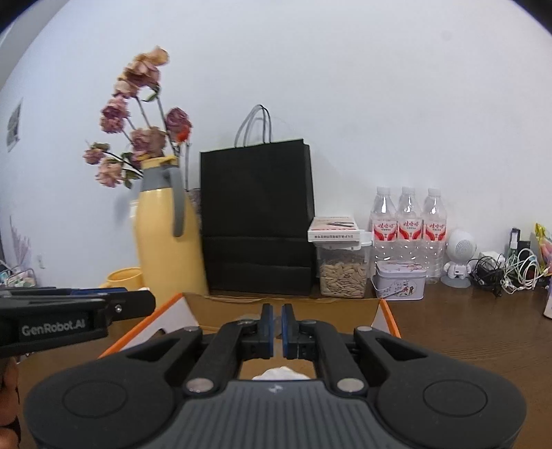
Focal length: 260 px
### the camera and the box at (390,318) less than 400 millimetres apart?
Yes

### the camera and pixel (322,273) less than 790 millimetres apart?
Yes

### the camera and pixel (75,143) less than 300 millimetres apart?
No

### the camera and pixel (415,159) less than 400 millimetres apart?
No

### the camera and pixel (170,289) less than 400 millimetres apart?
No

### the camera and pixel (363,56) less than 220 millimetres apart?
No

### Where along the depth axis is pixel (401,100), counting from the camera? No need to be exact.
492 millimetres

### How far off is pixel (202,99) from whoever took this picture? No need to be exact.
611 millimetres

